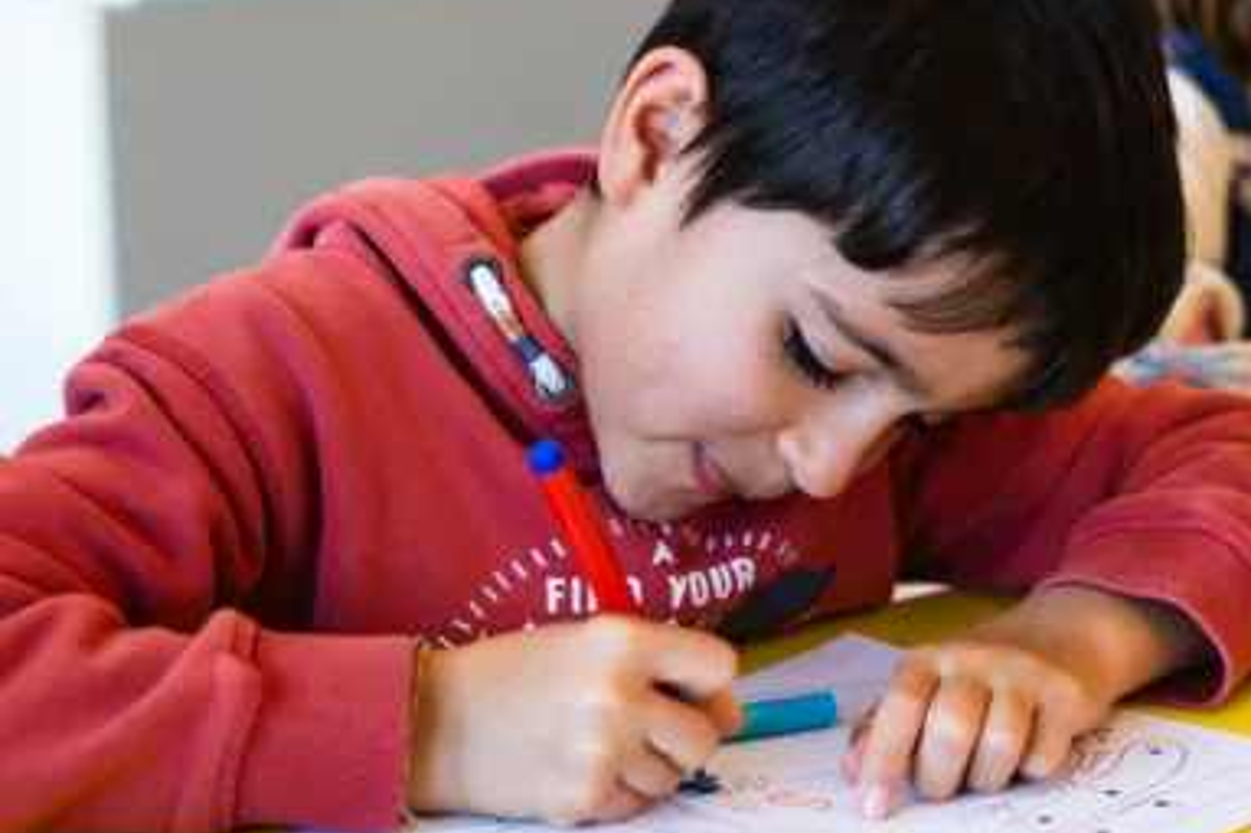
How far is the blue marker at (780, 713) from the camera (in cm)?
89.4
